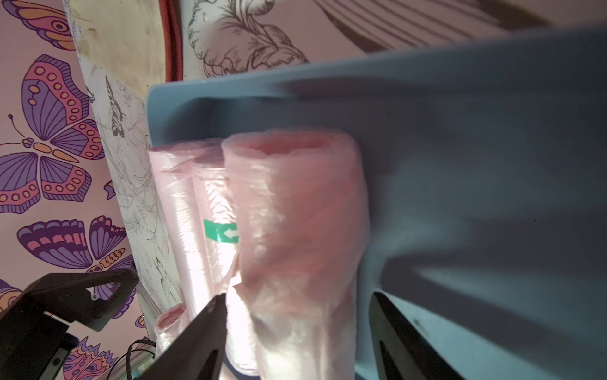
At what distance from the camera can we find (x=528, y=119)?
62 millimetres

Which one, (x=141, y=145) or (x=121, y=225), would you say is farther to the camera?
(x=121, y=225)

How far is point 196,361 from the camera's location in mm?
70

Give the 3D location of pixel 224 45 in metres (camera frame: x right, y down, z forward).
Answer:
(-0.048, -0.085, 0.136)

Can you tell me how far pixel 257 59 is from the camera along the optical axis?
4.79 inches

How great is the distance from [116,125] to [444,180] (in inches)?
16.77

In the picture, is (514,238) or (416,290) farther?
(416,290)

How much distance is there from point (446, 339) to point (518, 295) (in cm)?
3.6

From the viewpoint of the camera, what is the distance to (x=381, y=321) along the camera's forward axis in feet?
0.28

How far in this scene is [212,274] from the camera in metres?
0.12

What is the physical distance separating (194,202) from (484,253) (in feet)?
0.45

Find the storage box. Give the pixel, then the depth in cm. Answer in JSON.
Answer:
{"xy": [460, 131], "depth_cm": 7.3}

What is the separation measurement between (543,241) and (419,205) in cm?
3.6

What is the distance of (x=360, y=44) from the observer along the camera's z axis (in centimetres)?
8.6

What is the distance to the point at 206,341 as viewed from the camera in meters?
0.08

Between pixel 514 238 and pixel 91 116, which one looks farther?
pixel 91 116

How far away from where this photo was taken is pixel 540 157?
0.206 ft

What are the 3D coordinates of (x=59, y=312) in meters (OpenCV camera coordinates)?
(-0.201, 0.098, 0.178)
